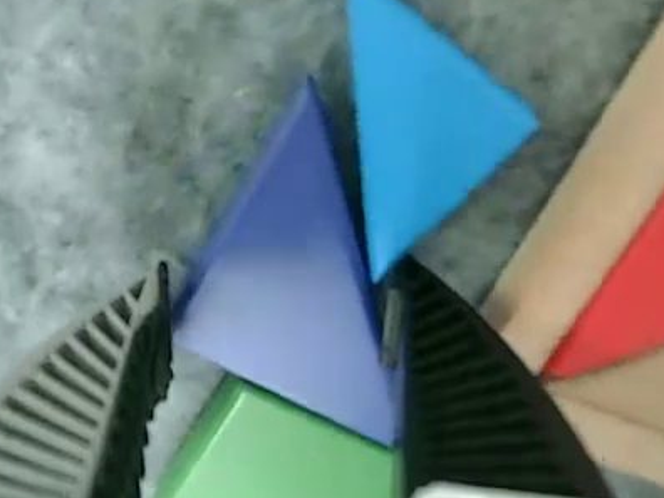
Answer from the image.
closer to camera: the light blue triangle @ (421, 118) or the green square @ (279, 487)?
the light blue triangle
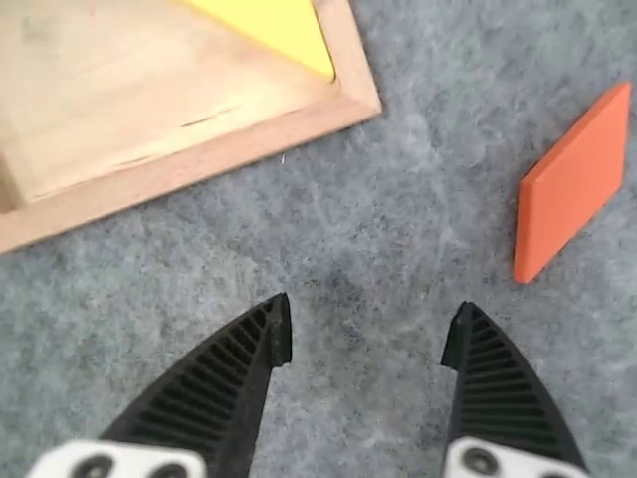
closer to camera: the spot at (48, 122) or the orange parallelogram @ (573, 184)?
the spot at (48, 122)
